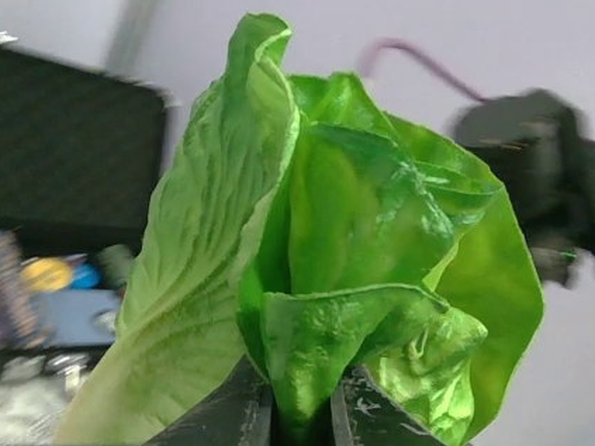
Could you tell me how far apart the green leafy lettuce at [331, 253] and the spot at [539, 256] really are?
28.5 cm
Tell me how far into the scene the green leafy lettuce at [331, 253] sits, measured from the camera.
11.2 cm
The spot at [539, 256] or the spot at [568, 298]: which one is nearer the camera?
The spot at [539, 256]
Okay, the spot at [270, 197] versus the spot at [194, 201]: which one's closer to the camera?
The spot at [270, 197]
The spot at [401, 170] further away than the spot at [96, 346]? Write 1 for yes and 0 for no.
0
